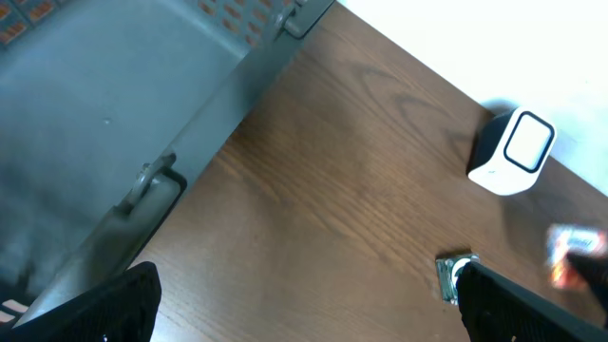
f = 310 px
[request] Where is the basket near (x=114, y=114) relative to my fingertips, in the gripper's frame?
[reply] 232 mm to the left / 29 mm down / 292 mm forward
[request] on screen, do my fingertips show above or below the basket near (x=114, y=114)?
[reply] below
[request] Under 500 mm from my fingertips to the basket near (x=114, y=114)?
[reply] yes
